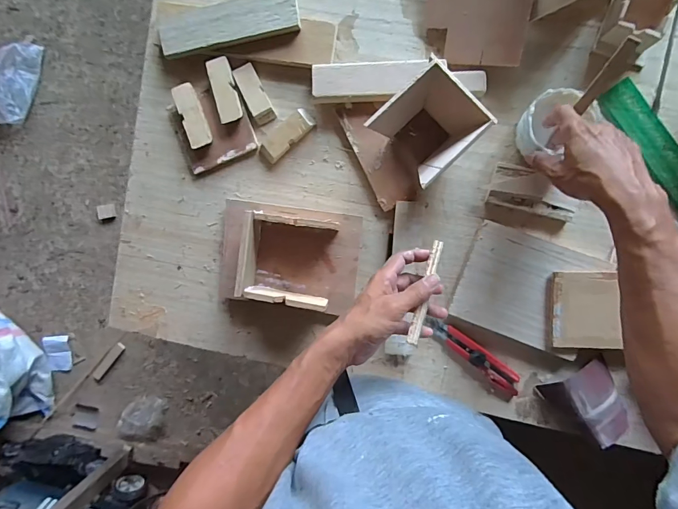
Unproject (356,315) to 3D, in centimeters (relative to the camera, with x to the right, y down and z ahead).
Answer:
(1.8, 6.3, 39.3)

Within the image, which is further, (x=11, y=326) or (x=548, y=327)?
(x=11, y=326)

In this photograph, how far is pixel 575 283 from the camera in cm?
51.0

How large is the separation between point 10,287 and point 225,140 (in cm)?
154.6

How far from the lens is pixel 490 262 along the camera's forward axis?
535mm

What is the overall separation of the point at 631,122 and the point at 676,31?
13.0cm

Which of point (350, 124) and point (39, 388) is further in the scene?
point (39, 388)

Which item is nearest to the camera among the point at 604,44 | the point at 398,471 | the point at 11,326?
the point at 398,471

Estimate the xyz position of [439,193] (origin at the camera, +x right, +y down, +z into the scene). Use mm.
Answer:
(147, -88, 554)

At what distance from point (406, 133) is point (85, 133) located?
4.744 feet

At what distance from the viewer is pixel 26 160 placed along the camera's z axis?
150.4cm

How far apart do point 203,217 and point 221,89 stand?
19.1cm

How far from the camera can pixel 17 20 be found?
1.487 metres

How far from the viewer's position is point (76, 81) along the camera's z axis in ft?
4.803

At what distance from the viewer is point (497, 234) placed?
1.736 feet

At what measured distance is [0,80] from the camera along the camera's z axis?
4.797 feet

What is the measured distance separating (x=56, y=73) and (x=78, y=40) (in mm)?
157

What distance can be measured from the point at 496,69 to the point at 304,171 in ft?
0.986

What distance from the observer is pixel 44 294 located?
5.004ft

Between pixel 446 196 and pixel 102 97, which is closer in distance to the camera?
pixel 446 196

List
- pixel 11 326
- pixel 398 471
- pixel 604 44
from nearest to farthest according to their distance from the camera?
pixel 398 471, pixel 604 44, pixel 11 326

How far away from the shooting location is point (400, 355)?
22.35 inches

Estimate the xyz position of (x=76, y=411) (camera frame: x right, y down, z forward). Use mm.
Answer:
(-1067, 639, 1548)
